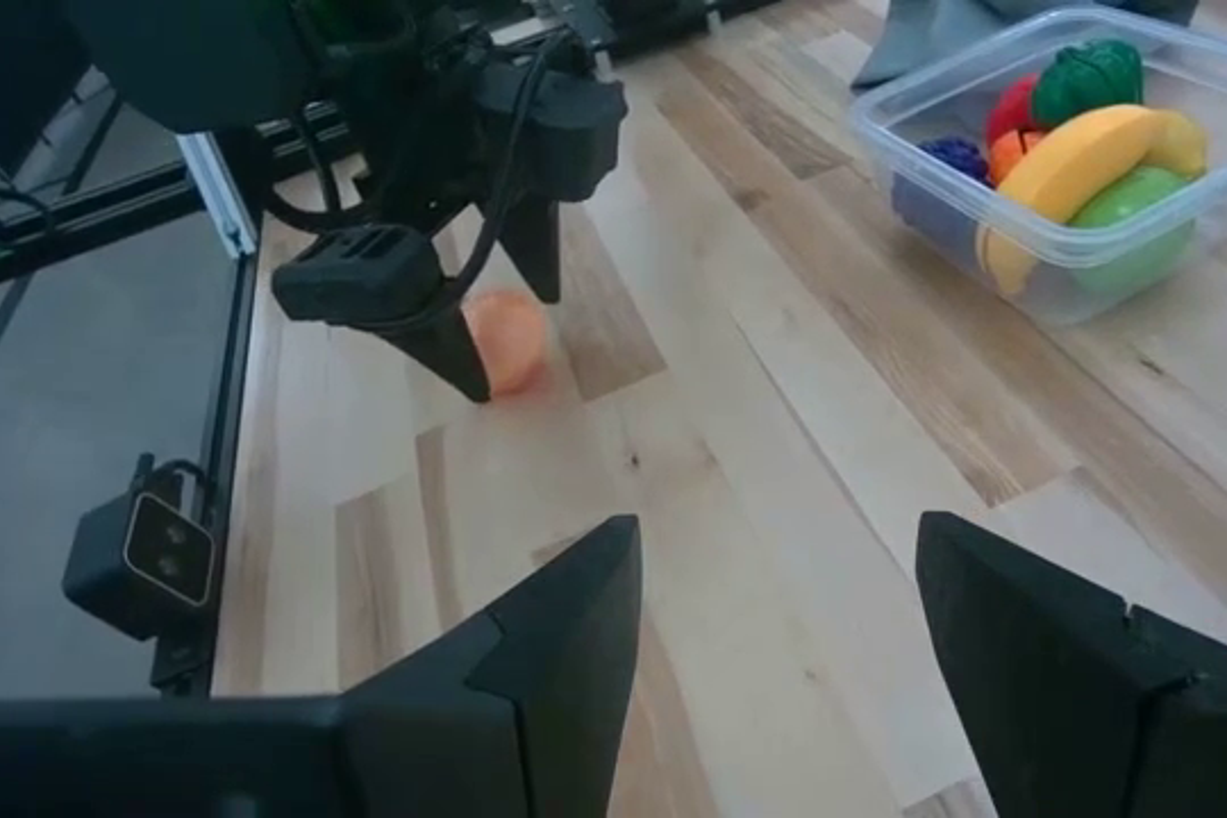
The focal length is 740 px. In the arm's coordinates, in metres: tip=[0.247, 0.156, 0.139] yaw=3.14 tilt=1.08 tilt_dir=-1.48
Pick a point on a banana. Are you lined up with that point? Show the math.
Banana: at (1096, 146)
Where the gripper would land if lowered vertically: (833, 806)
Error right in the image ~ 0.144 m
Error up in the image ~ 0.239 m
Image right, in the arm's axes = (cos(yaw), sin(yaw)) = (cos(3.14), sin(3.14)) = (-1.000, 0.002)
Image up, in the arm's axes = (-sin(yaw), cos(yaw)) = (-0.002, -1.000)
Move = error right * image right + error up * image up = 0.144 * (-1.000, 0.002) + 0.239 * (-0.002, -1.000) = (-0.144, -0.239) m
New position = tip + move = (0.247, 0.156) + (-0.144, -0.239) = (0.103, -0.083) m
Distance to move = sqrt((-0.144)**2 + (-0.239)**2) = 0.279 m
Lined up (within 0.02 m)? 0.279 >= 0.02, so no
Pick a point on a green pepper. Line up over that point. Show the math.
Green pepper: at (1089, 80)
Where the gripper would land if lowered vertically: (833, 806)
Error right in the image ~ 0.152 m
Error up in the image ~ 0.280 m
Image right, in the arm's axes = (cos(yaw), sin(yaw)) = (cos(3.14), sin(3.14)) = (-1.000, 0.002)
Image up, in the arm's axes = (-sin(yaw), cos(yaw)) = (-0.002, -1.000)
Move = error right * image right + error up * image up = 0.152 * (-1.000, 0.002) + 0.280 * (-0.002, -1.000) = (-0.153, -0.280) m
New position = tip + move = (0.247, 0.156) + (-0.153, -0.280) = (0.094, -0.124) m
Distance to move = sqrt((-0.153)**2 + (-0.280)**2) = 0.319 m
Already lined up (within 0.02 m)? 0.319 >= 0.02, so no
